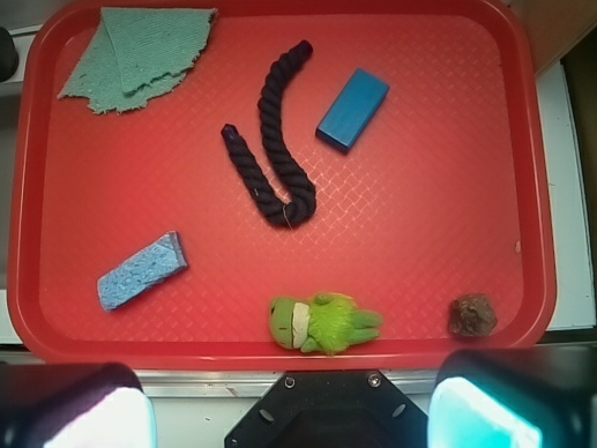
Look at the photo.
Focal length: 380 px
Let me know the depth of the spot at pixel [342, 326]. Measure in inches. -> about 10.1 inches
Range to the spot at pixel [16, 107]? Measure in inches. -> about 12.7 inches
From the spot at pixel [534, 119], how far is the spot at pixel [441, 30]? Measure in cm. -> about 10.4 centimeters
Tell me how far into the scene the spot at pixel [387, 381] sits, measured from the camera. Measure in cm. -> about 25.5 centimeters
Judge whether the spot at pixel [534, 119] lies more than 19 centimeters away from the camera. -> yes
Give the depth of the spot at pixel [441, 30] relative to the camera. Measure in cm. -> about 31.9 centimeters
